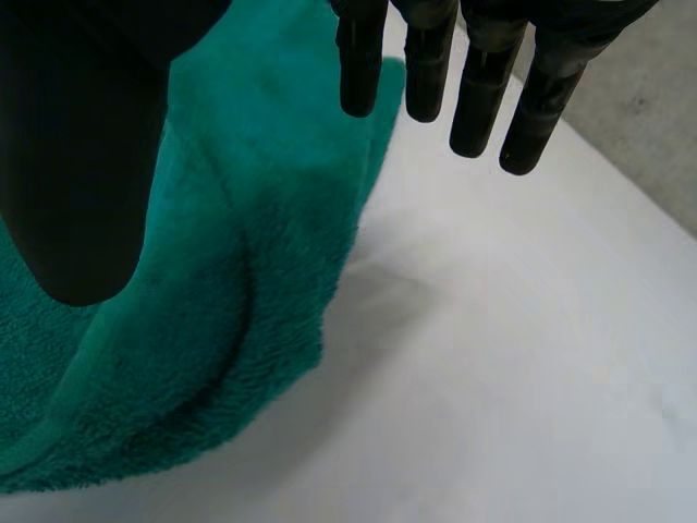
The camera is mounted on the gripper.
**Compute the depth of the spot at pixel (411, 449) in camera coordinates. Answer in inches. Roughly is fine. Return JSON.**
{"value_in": 8}

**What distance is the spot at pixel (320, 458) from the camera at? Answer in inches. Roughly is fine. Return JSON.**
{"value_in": 7}

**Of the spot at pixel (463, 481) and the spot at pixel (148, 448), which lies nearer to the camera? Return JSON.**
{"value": "spot at pixel (148, 448)"}

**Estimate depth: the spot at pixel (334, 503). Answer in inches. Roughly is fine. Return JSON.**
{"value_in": 7}

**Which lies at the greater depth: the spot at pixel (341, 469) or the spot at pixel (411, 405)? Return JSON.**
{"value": "spot at pixel (411, 405)"}

